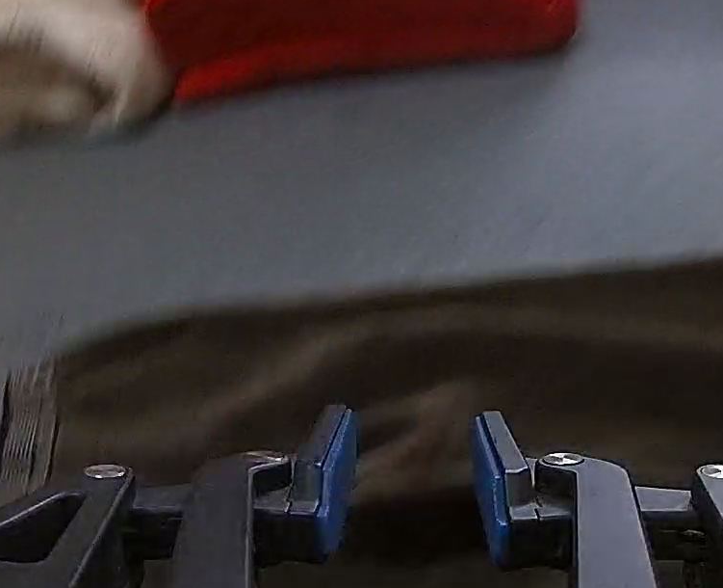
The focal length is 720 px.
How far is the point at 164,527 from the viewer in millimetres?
85

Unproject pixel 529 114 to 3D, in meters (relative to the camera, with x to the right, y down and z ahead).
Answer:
(0.189, -0.203, 0.782)

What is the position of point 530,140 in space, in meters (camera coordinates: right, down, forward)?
(0.177, -0.162, 0.735)

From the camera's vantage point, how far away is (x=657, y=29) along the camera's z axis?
0.911 meters

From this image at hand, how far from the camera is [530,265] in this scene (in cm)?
57.7

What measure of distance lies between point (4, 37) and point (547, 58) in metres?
0.827

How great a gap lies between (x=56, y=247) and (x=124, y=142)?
25.8 cm

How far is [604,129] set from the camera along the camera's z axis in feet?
2.365

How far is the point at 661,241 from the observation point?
1.843 ft

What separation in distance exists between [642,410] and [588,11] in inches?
32.12

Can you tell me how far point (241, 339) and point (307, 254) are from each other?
14.5cm

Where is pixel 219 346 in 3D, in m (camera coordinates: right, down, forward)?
(-0.107, 0.040, 0.537)

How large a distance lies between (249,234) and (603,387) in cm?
41.0

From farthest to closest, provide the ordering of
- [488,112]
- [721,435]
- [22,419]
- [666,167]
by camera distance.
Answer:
1. [488,112]
2. [666,167]
3. [22,419]
4. [721,435]

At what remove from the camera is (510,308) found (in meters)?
0.473

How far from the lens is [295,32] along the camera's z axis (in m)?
0.973

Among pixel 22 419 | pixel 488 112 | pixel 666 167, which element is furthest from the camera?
pixel 488 112

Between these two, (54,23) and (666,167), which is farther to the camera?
(54,23)

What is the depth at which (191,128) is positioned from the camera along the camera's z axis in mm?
958

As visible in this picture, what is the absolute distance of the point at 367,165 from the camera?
76.8 centimetres

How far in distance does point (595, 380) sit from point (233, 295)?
33.9 centimetres

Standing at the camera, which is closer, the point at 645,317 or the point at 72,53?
the point at 645,317

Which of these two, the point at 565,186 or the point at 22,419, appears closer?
the point at 22,419
